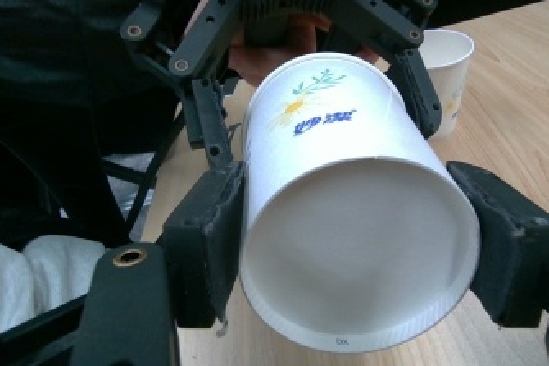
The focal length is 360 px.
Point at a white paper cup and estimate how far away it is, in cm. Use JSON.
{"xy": [358, 260], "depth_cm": 8.0}
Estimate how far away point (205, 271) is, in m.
0.07
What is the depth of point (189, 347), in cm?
23.5
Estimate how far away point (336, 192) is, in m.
0.07
